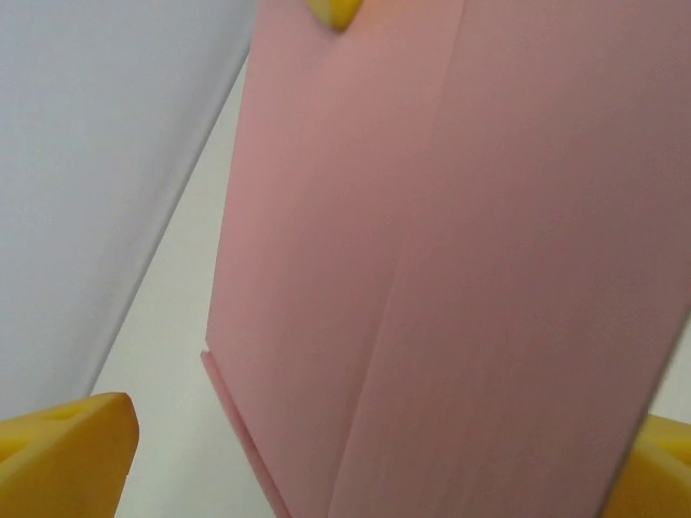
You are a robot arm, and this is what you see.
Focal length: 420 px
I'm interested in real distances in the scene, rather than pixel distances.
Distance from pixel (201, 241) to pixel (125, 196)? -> around 0.119 m
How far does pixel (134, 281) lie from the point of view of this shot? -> around 0.484 m
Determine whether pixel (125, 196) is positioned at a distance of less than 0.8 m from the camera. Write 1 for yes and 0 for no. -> 1
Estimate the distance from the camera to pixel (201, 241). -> around 0.417 m
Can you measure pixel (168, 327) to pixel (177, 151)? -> around 0.212 m
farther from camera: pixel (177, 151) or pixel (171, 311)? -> pixel (177, 151)
